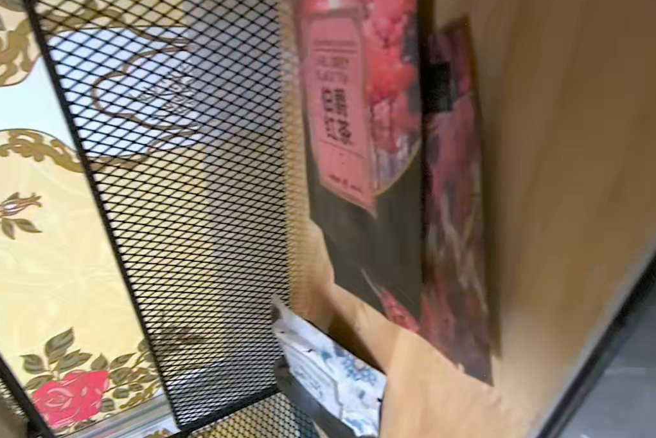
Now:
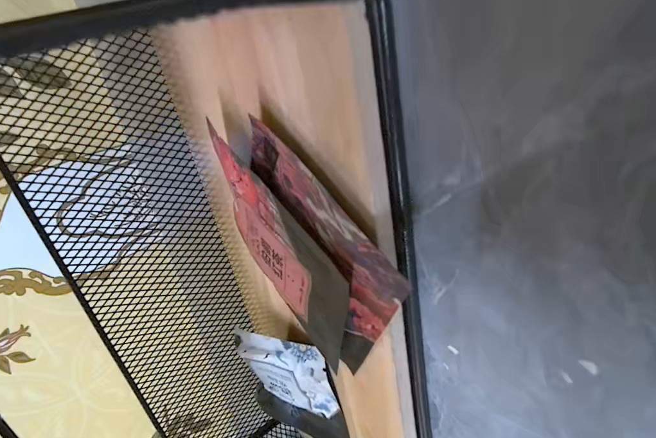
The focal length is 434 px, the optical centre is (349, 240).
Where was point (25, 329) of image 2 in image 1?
[36, 198]
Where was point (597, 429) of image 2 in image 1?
out of view
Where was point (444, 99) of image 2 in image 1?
out of view
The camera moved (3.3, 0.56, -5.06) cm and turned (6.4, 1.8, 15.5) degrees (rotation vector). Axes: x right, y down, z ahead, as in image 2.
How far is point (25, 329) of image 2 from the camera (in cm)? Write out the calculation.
Same point in image 1: (36, 198)
Lens distortion: small
Without the rotation = (36, 198) rotated by (-6.4, -1.8, -15.5) degrees = (20, 335)
Shift in y = 335 - 329 = 6 px, too small to triangulate
Estimated depth: about 47.9 cm
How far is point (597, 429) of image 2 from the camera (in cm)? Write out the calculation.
Same point in image 1: out of view, so can't triangulate
Estimated depth: about 12.4 cm
